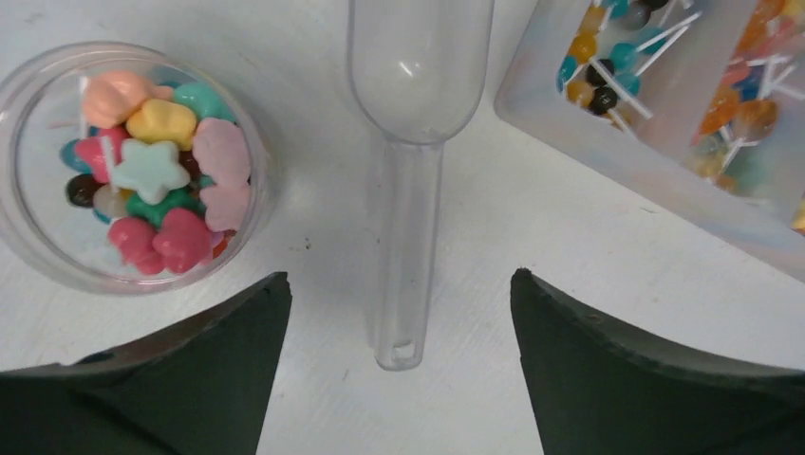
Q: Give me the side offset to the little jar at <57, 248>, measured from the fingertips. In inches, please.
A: left 4.4 in
